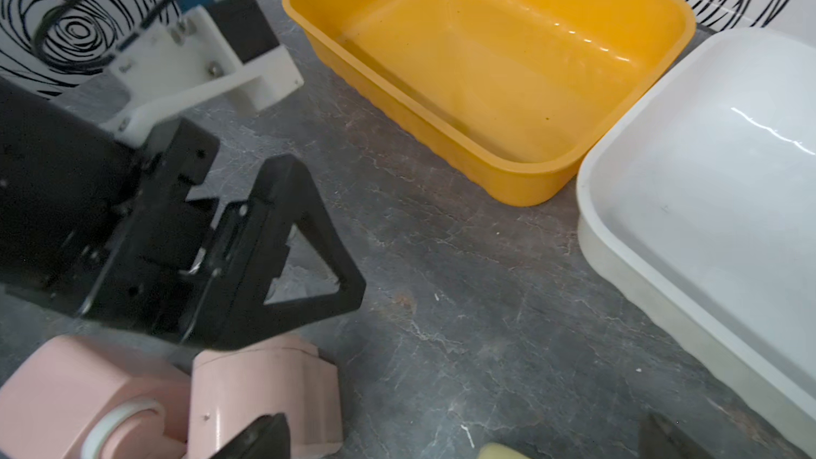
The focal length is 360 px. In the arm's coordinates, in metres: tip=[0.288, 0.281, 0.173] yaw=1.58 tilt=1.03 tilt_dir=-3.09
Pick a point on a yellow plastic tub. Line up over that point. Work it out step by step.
Yellow plastic tub: at (499, 39)
Going straight down, the gripper lands at: (478, 449)
Offset right in the picture: about 0.030 m
Offset up in the picture: about 0.384 m
Picture right, in the arm's axes = (cos(yaw), sin(yaw)) = (cos(1.58), sin(1.58)) = (-0.009, 1.000)
Picture up, in the arm's axes = (-sin(yaw), cos(yaw)) = (-1.000, -0.009)
Move = offset right * picture right + offset up * picture up = 0.030 * (-0.009, 1.000) + 0.384 * (-1.000, -0.009) = (-0.384, 0.027) m
Goal = tip + move = (0.288, 0.281) + (-0.384, 0.027) = (-0.096, 0.308) m
Length of the move = sqrt((-0.384)^2 + 0.027^2) = 0.385 m
Lined up to begin with (within 0.02 m)? 0.385 >= 0.02, so no
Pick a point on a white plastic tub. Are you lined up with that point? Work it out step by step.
White plastic tub: at (785, 191)
Going straight down, the gripper lands at: (478, 449)
Offset right in the picture: about 0.256 m
Offset up in the picture: about 0.177 m
Picture right, in the arm's axes = (cos(yaw), sin(yaw)) = (cos(1.58), sin(1.58)) = (-0.009, 1.000)
Picture up, in the arm's axes = (-sin(yaw), cos(yaw)) = (-1.000, -0.009)
Move = offset right * picture right + offset up * picture up = 0.256 * (-0.009, 1.000) + 0.177 * (-1.000, -0.009) = (-0.179, 0.254) m
Goal = tip + move = (0.288, 0.281) + (-0.179, 0.254) = (0.109, 0.535) m
Length of the move = sqrt((-0.179)^2 + 0.254^2) = 0.311 m
Lined up (within 0.02 m)? 0.311 >= 0.02, so no
